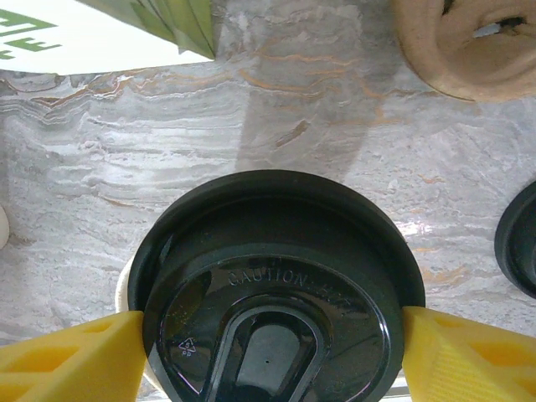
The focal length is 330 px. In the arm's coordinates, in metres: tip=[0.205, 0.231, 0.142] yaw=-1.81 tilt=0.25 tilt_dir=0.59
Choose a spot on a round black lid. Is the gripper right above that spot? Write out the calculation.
Round black lid: at (276, 292)
Where the gripper would land: (272, 325)
Offset right in the image: about 0.003 m
Offset up in the image: about 0.015 m
Image right, in the arm's axes = (cos(yaw), sin(yaw)) = (cos(-1.81), sin(-1.81)) = (-0.237, -0.972)
Image up, in the arm's axes = (-sin(yaw), cos(yaw)) = (0.972, -0.237)
Move = offset right * image right + offset up * image up = 0.003 * (-0.237, -0.972) + 0.015 * (0.972, -0.237) = (0.014, -0.006) m
Target = tip + move = (0.205, 0.231) + (0.014, -0.006) = (0.219, 0.225) m
Length of the move = sqrt(0.014^2 + (-0.006)^2) = 0.015 m
Lined up (within 0.02 m)? 0.015 < 0.02, so yes
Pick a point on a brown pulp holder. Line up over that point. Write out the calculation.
Brown pulp holder: at (469, 42)
Where the gripper would land: (272, 325)
Offset right in the image: about 0.081 m
Offset up in the image: about 0.090 m
Image right, in the arm's axes = (cos(yaw), sin(yaw)) = (cos(-1.81), sin(-1.81)) = (-0.237, -0.972)
Image up, in the arm's axes = (-sin(yaw), cos(yaw)) = (0.972, -0.237)
Move = offset right * image right + offset up * image up = 0.081 * (-0.237, -0.972) + 0.090 * (0.972, -0.237) = (0.068, -0.100) m
Target = tip + move = (0.205, 0.231) + (0.068, -0.100) = (0.273, 0.131) m
Length of the move = sqrt(0.068^2 + (-0.100)^2) = 0.121 m
Lined up already (within 0.02 m)? 0.121 >= 0.02, so no
